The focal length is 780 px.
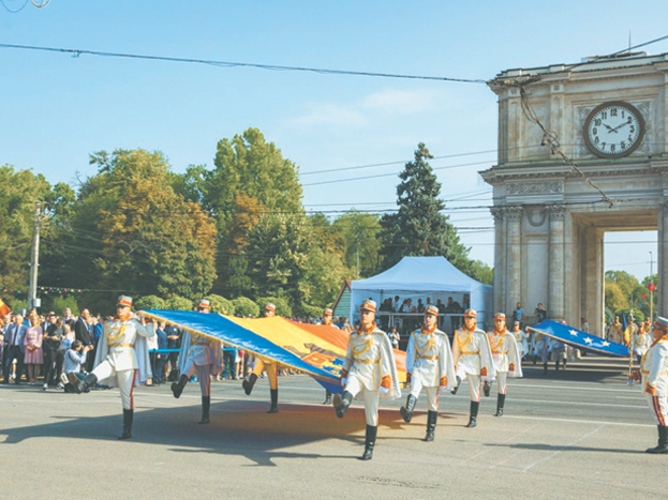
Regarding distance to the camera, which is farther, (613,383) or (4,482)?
(613,383)

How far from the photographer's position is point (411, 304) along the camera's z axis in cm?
4002

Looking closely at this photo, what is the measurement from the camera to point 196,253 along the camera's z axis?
6468 centimetres

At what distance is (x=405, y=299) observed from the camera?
40152 millimetres

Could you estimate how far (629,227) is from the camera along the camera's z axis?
161ft

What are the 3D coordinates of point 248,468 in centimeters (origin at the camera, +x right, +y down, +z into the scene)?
(-112, 285, 1018)

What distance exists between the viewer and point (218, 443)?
1217 centimetres

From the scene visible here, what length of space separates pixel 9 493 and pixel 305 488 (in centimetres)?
324

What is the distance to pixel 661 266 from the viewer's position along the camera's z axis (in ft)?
132

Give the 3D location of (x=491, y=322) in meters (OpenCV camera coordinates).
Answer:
(8.35, 3.86, 41.32)

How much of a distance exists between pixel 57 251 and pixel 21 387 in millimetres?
52763

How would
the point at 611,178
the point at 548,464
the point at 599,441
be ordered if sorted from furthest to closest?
the point at 611,178
the point at 599,441
the point at 548,464

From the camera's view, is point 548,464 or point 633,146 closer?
point 548,464

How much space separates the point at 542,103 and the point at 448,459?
35.6m

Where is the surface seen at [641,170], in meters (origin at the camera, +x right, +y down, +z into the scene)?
(16.00, -4.13, 40.49)

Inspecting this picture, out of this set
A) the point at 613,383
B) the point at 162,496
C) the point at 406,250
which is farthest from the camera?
the point at 406,250

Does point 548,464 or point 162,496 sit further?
point 548,464

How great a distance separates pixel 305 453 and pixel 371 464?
124cm

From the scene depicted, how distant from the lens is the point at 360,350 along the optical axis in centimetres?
1175

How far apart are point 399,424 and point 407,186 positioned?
2026 inches

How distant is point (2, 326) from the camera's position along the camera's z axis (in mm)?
27559

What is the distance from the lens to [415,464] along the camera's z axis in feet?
35.2

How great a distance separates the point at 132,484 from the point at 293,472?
79.8 inches
